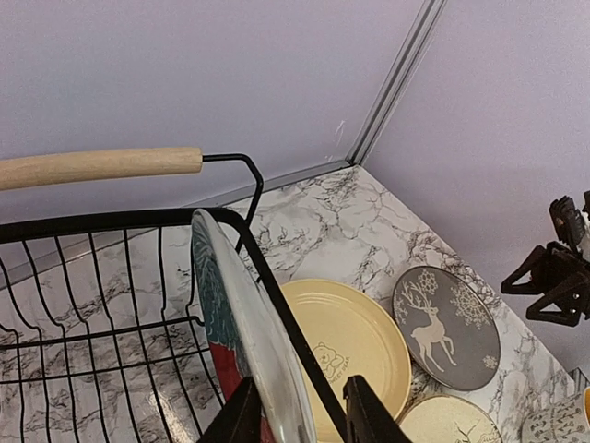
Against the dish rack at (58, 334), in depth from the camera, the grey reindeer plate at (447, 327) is farther.
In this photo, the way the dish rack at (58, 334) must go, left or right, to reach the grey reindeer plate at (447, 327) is right.
